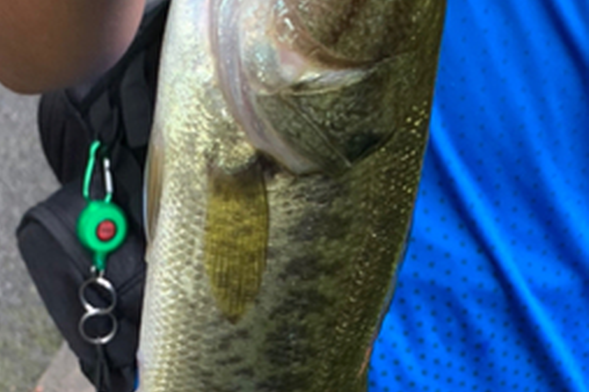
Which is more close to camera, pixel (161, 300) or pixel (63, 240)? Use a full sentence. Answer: Depth-wise, of pixel (161, 300) and pixel (63, 240), the nearer is pixel (161, 300).
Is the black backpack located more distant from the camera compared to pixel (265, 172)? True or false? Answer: true
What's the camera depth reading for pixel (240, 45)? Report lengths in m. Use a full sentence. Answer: Pixel (240, 45) has a depth from the camera of 0.427 m.
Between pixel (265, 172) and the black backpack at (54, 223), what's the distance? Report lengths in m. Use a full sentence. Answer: Taking depth into account, pixel (265, 172) and the black backpack at (54, 223) are 0.166 m apart.
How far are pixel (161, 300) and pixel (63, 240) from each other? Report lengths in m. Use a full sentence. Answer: The 3D distance between pixel (161, 300) and pixel (63, 240) comes to 0.125 m.
